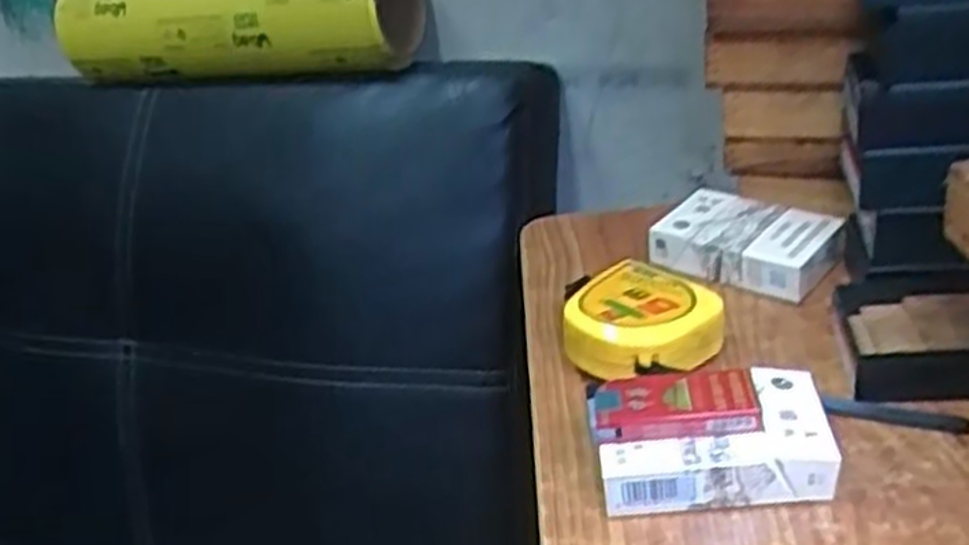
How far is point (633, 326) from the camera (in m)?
0.457
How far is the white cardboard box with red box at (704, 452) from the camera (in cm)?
40.2
